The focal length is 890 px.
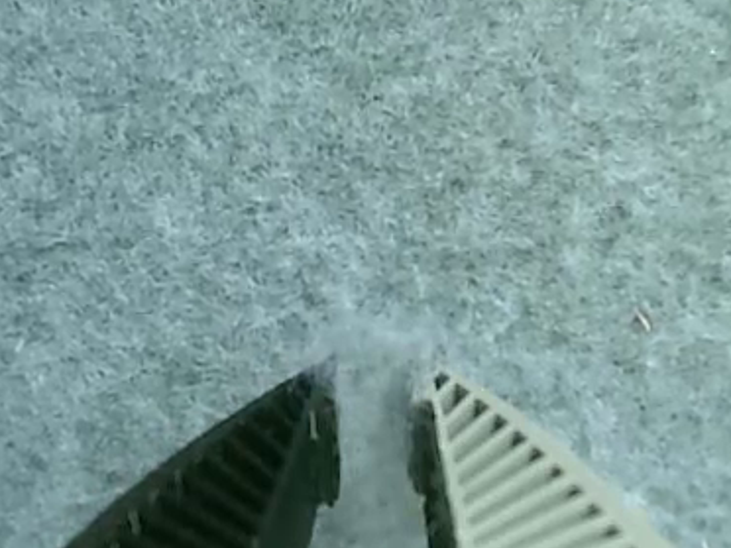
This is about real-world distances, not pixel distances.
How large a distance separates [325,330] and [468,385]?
0.036 meters

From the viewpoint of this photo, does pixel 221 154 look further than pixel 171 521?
Yes

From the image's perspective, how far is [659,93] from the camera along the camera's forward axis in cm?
15.2

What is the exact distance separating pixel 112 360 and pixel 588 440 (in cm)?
8.4

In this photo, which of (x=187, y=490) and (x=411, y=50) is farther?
(x=411, y=50)

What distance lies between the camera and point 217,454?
113 millimetres

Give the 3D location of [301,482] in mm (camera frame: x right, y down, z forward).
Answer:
(-8, 27, 116)

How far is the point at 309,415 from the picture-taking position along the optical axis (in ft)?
0.411

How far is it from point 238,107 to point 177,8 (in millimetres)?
21

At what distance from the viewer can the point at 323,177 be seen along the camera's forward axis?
0.155 m

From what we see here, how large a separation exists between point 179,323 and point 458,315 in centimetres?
4.9

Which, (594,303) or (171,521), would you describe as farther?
(594,303)

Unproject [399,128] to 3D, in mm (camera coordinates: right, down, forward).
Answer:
(6, -25, 154)

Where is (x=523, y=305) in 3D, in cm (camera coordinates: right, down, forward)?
(2.7, 0.5, 15.2)

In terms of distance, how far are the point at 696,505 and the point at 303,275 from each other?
0.251 feet

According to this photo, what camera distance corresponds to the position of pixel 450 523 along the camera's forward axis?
10.1cm

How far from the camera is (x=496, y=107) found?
0.153m

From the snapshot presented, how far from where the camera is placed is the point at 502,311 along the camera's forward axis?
152 mm

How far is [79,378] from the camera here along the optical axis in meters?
0.158

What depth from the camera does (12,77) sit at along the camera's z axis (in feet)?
0.524

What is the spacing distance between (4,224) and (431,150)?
7.7 centimetres
